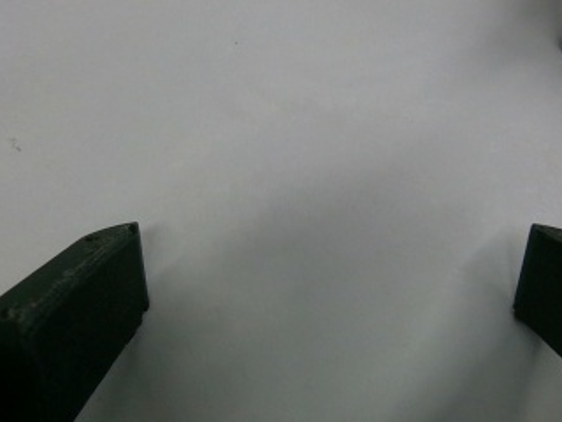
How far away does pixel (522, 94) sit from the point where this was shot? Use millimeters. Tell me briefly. In camera coordinates, pixel (522, 94) has a depth of 125 millimeters.
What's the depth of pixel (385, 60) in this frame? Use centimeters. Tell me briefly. The camera sees pixel (385, 60) at a depth of 13.2 centimeters.
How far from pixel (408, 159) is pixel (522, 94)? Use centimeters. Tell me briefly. The real-world distance between pixel (522, 94) and pixel (408, 159) is approximately 5.0 centimeters.
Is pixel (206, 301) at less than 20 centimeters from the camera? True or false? True
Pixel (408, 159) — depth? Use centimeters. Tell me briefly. Relative to the camera, pixel (408, 159) sits at a depth of 11.5 centimeters.
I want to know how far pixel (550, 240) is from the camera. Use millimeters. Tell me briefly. The camera is separated from pixel (550, 240) by 73 millimeters.
